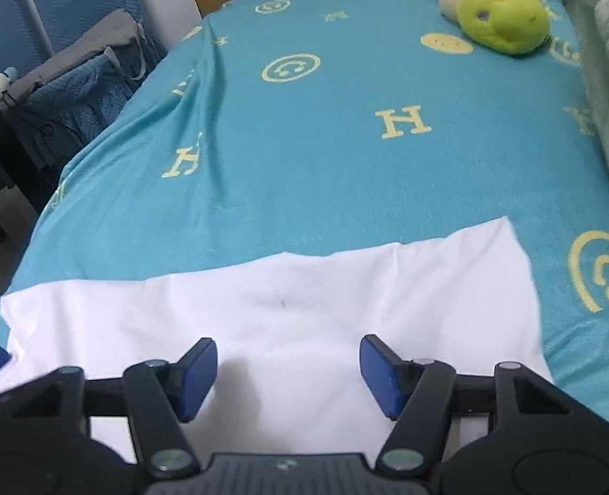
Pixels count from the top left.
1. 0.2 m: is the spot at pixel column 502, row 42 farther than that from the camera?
yes
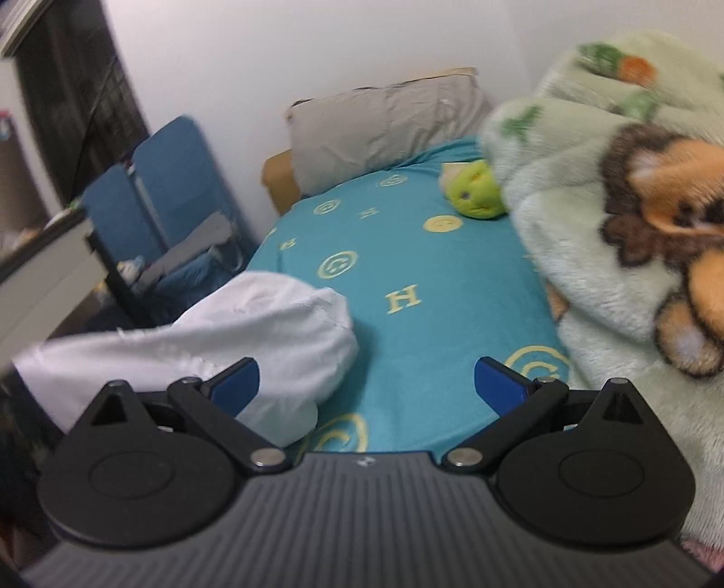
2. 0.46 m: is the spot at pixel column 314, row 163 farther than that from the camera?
yes
